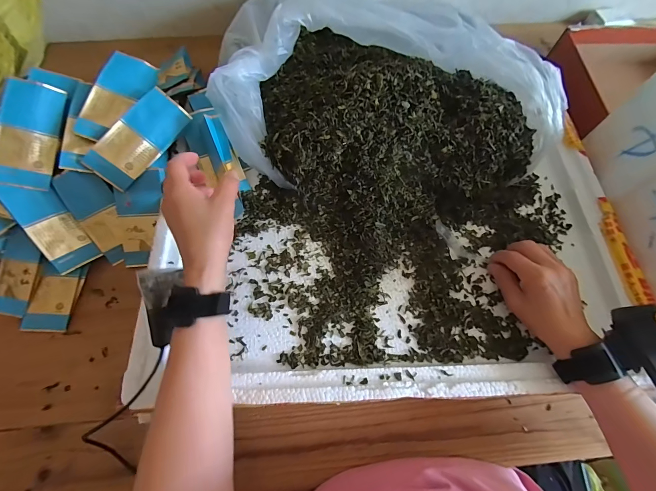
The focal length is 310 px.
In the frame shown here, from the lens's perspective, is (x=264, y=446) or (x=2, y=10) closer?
(x=264, y=446)

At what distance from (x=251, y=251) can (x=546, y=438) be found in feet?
1.378

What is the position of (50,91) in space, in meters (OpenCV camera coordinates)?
(-0.346, -0.194, 0.389)

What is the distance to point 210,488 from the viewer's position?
0.252 meters

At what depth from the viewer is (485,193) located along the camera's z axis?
42.2 centimetres

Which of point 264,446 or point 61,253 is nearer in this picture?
point 264,446

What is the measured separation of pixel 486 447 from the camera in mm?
353

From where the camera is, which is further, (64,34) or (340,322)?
(64,34)

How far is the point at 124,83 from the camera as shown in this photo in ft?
1.321

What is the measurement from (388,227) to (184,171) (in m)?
0.255

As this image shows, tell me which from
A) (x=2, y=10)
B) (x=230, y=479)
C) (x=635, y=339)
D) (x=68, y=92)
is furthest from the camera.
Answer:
(x=2, y=10)

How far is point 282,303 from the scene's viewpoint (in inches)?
15.32

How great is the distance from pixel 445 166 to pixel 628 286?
26.8cm

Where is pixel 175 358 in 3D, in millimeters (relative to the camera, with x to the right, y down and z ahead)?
(-133, 98, 277)

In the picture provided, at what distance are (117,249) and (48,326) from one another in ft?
0.387

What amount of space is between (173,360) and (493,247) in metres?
0.399

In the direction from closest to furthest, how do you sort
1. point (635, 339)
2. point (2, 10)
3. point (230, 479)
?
point (230, 479) → point (635, 339) → point (2, 10)

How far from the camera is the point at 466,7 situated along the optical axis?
57.9cm

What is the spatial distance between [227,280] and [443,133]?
330mm

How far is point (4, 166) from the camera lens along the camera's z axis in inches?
14.67

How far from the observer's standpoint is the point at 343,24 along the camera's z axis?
1.254ft

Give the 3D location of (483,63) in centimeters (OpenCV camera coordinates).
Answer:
(20.2, -23.6, 39.0)

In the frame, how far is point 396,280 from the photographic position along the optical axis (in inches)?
15.90
